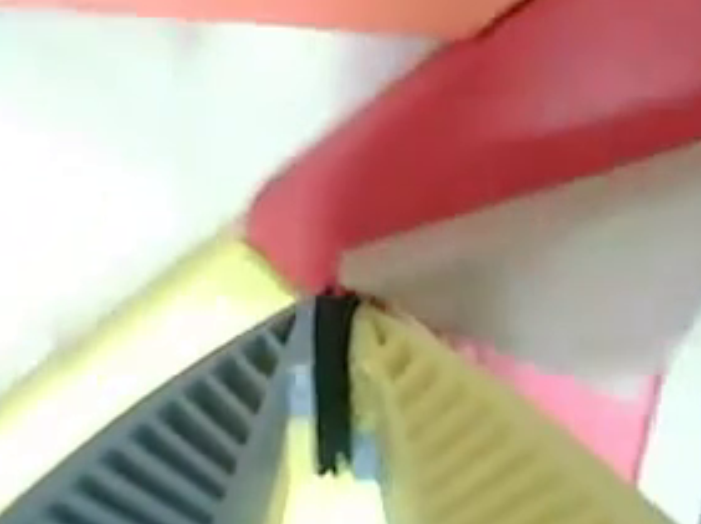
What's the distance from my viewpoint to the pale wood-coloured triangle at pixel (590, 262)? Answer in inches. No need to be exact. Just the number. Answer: 5
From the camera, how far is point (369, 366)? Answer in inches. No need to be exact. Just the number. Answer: 5
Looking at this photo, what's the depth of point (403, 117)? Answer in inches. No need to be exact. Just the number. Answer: 5
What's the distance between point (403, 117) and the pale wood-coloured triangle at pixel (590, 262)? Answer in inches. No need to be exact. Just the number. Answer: 1
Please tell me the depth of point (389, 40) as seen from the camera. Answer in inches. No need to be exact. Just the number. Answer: 5
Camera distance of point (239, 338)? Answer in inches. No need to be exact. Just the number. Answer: 5
